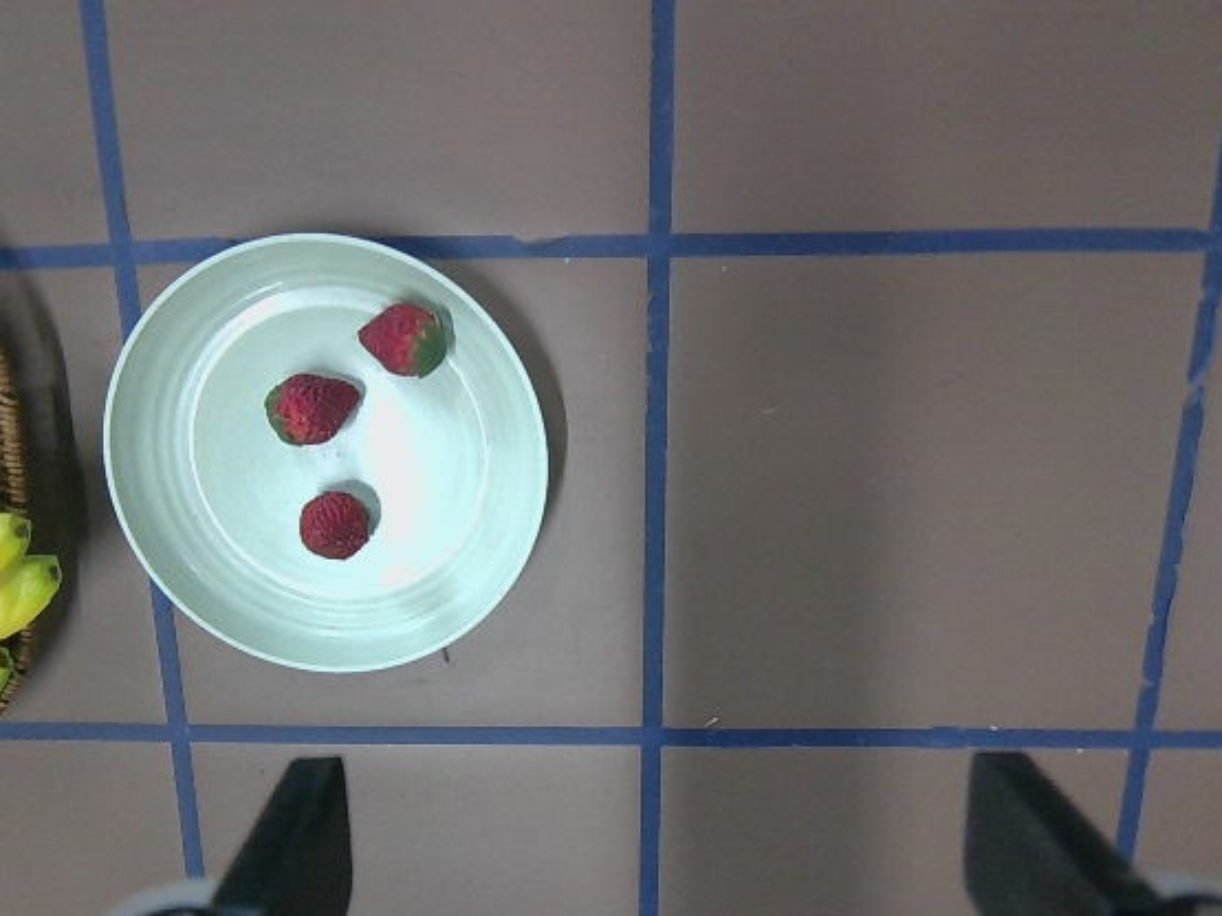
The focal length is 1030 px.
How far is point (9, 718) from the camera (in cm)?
51.8
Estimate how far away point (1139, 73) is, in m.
0.42
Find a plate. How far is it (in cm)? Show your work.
Pixel: (443, 452)
Endpoints: (104, 452), (544, 452)
Size in the image = 544 - 104 = 440 px
Physical size ~ 19.4 cm
Depth = focal length * physical size / size in the image = 1030 * 19.4 / 440 = 45.4 cm
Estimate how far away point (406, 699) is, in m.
0.51
